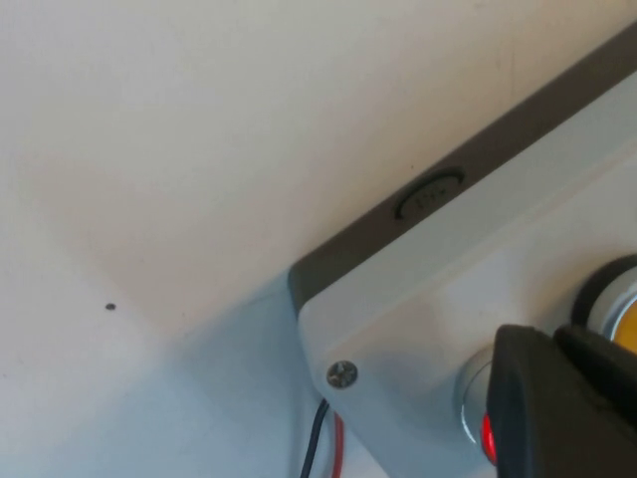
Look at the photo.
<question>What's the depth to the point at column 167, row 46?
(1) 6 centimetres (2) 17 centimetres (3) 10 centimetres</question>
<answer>2</answer>
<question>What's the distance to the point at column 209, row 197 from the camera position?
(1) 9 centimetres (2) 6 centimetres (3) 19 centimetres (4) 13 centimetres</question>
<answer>3</answer>
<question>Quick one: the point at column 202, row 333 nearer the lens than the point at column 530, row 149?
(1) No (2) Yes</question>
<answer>1</answer>
